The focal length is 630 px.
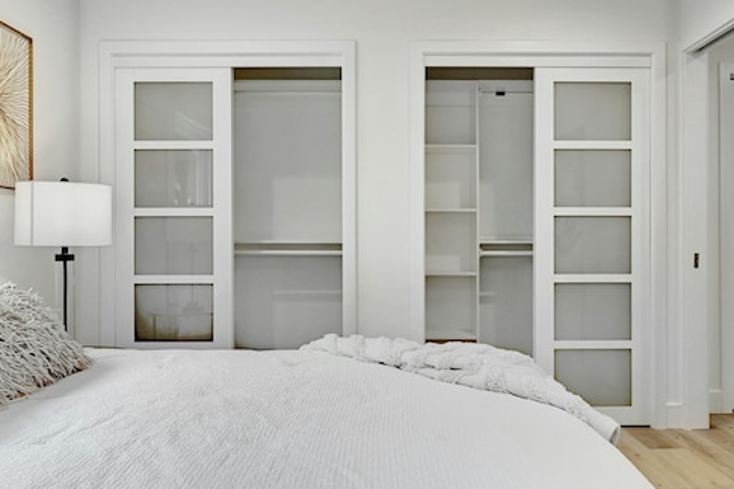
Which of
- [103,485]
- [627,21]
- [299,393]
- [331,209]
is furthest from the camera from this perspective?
[331,209]

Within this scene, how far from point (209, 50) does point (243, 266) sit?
66.5 inches

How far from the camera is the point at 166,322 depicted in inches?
153

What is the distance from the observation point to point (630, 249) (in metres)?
3.79

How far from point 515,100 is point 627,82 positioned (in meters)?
1.00

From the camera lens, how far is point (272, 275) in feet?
15.7

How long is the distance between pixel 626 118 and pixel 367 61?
1610 millimetres

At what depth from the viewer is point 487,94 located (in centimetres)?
462

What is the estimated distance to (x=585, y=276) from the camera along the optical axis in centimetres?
380

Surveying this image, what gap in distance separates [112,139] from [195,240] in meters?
0.77

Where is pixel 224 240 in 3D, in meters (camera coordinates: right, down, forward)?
(-0.86, -0.02, 3.83)

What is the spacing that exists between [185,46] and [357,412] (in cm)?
305

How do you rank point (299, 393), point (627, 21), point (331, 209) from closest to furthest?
point (299, 393), point (627, 21), point (331, 209)

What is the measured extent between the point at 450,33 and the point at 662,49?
1.27 metres

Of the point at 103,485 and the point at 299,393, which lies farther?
the point at 299,393

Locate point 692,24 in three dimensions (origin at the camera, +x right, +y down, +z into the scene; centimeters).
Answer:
(187, -126, 353)

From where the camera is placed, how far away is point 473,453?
3.58ft

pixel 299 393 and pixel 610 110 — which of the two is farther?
pixel 610 110

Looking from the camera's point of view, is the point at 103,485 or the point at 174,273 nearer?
the point at 103,485

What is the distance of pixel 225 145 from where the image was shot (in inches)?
150

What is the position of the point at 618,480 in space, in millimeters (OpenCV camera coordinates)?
(433, 406, 1066)

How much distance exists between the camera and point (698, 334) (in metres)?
3.66

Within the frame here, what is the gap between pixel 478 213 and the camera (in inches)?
175
